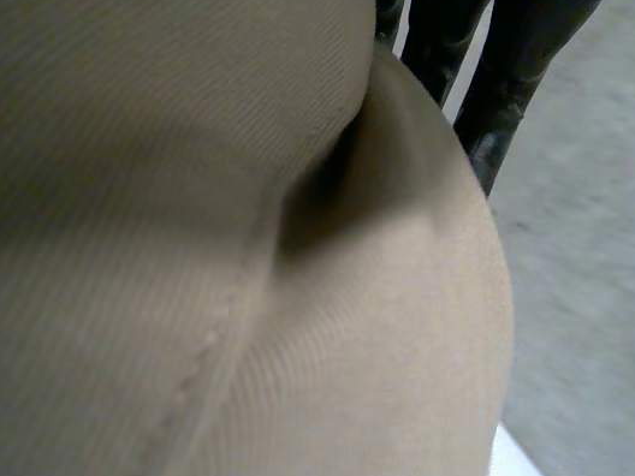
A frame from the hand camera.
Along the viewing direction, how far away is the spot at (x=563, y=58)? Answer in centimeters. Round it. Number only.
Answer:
55
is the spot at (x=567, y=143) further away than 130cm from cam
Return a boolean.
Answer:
false
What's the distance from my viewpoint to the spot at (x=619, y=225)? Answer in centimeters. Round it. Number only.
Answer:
52
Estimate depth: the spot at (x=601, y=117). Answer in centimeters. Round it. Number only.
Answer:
53
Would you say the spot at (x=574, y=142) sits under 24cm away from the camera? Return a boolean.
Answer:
false
